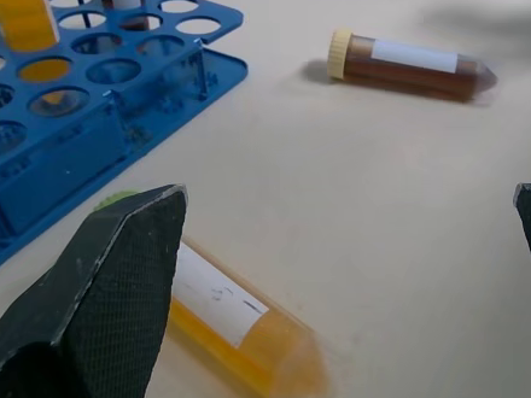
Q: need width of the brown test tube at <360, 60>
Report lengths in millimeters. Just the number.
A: 30
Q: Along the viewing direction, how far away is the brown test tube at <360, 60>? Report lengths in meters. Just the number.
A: 0.32
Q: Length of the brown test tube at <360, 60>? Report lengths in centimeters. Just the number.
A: 11
